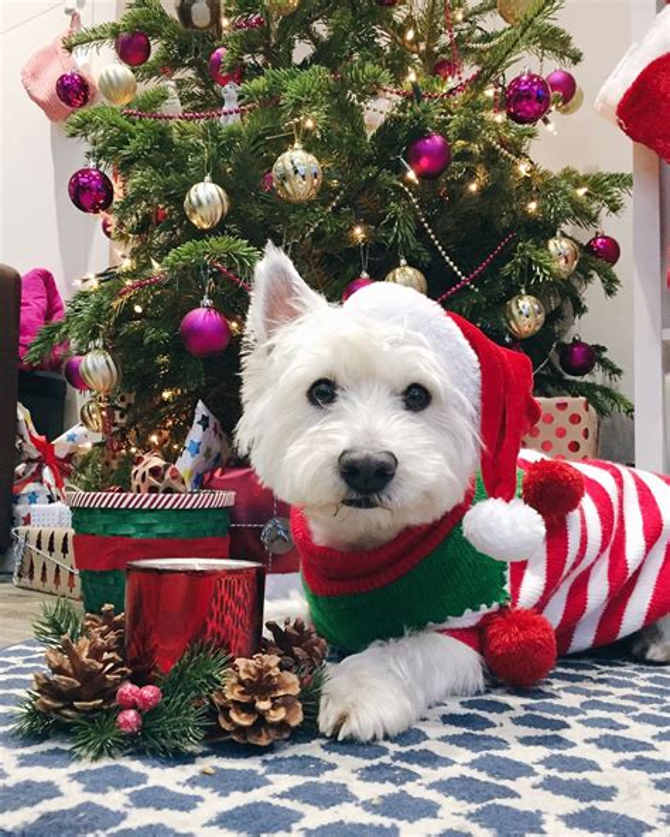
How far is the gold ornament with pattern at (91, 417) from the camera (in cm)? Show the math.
Endpoints: (91, 397), (92, 432)
True size ~ 7.4 cm
Size in the image = sqrt((92 - 91)**2 + (432 - 397)**2) = 35 px
Focal length ~ 920 px
Depth = focal length * true size / size in the image = 920 * 7.4 / 35 = 194.5 cm
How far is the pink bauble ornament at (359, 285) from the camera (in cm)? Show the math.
Endpoints: (342, 299), (372, 279)
True size ~ 6.7 cm
Size in the image = sqrt((372 - 342)**2 + (299 - 279)**2) = 36 px
Depth = focal length * true size / size in the image = 920 * 6.7 / 36 = 171.2 cm
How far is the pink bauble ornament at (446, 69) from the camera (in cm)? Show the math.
Endpoints: (433, 69), (457, 69)
True size ~ 5.6 cm
Size in the image = 457 - 433 = 24 px
Depth = focal length * true size / size in the image = 920 * 5.6 / 24 = 214.7 cm
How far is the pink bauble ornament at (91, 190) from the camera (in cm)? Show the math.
Endpoints: (91, 166), (91, 214)
True size ~ 9.9 cm
Size in the image = 214 - 166 = 48 px
Depth = focal length * true size / size in the image = 920 * 9.9 / 48 = 189.8 cm
